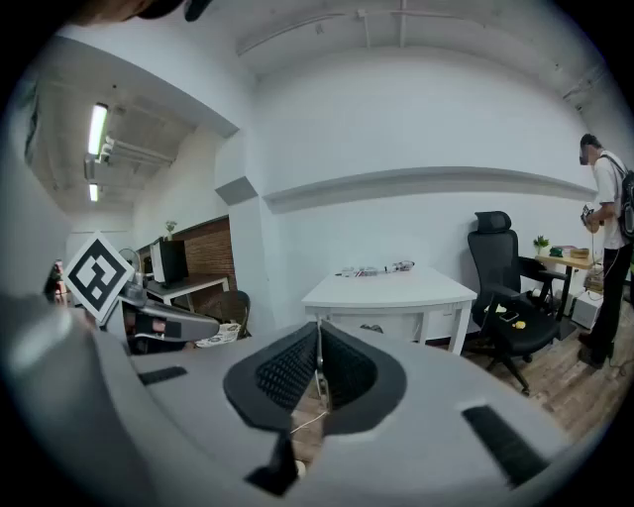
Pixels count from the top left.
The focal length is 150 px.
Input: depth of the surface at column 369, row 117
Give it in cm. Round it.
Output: Its depth is about 91 cm.
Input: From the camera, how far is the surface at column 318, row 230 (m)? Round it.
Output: The surface at column 318, row 230 sits about 1.28 m away.
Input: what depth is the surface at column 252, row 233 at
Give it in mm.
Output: It's about 1277 mm away.
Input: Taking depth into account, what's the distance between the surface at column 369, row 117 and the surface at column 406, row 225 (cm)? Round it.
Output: Roughly 91 cm in a straight line.
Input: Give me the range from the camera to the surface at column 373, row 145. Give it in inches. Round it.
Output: Estimated at 37 in.
